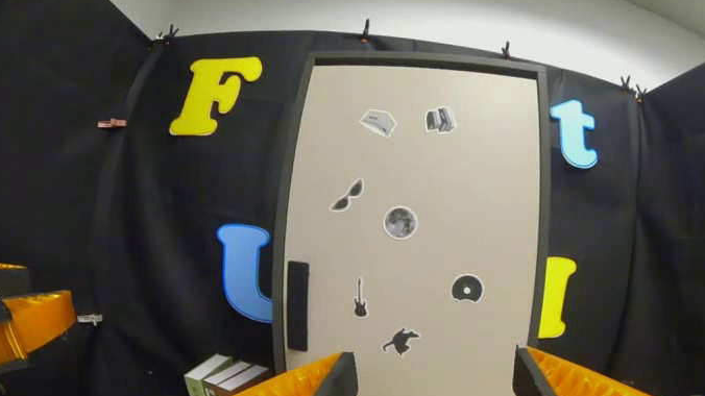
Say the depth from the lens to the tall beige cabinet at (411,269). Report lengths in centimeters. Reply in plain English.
Close to 44.8 centimeters.
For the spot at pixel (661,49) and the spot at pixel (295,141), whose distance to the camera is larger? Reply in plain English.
The spot at pixel (661,49) is the more distant one.
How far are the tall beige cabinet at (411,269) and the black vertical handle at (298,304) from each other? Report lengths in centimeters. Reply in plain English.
Just about 17.1 centimeters.
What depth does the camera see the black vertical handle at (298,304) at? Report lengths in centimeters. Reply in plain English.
The depth is 45.3 centimeters.
